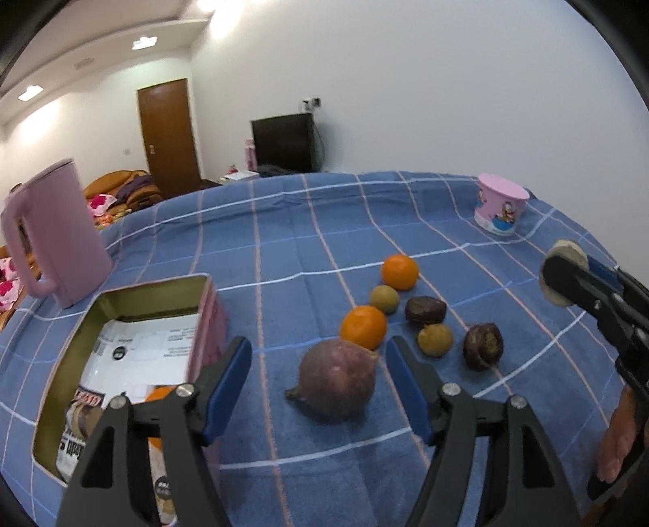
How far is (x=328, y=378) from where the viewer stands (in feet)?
0.40

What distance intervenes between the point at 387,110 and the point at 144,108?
3.89m

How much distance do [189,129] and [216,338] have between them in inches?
177.83

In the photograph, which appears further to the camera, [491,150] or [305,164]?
[305,164]

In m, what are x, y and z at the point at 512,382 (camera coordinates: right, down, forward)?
(0.158, 0.085, 0.141)

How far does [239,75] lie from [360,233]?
8.849 ft

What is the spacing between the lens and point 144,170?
285.4cm

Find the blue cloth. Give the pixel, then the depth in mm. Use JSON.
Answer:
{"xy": [304, 235], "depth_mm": 352}

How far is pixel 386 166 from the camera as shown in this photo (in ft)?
4.13

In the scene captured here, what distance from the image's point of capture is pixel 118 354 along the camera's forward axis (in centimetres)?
18.0

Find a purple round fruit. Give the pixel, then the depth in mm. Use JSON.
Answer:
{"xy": [336, 379], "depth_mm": 119}

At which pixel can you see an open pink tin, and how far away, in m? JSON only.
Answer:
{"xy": [130, 365], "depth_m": 0.173}

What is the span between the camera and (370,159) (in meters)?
1.31

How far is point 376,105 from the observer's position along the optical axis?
3.591 feet

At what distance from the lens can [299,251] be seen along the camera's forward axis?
317 mm

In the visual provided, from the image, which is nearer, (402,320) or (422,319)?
(422,319)

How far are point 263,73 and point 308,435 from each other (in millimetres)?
2460

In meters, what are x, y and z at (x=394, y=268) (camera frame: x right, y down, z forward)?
(0.076, -0.008, 0.237)

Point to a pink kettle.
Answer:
(52, 235)

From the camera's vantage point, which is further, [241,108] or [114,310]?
[241,108]

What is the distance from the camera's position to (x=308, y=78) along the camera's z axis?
1321 millimetres
